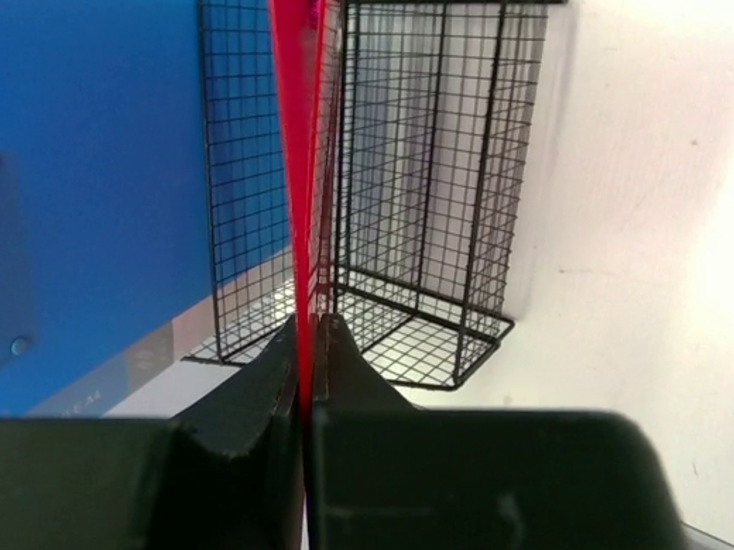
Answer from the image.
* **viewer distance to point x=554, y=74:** 38.5 cm
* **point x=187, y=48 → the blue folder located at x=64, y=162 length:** 10.0 cm
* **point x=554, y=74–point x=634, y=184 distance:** 9.3 cm
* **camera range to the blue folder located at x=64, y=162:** 24.9 cm
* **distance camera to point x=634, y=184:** 37.9 cm
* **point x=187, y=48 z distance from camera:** 30.1 cm
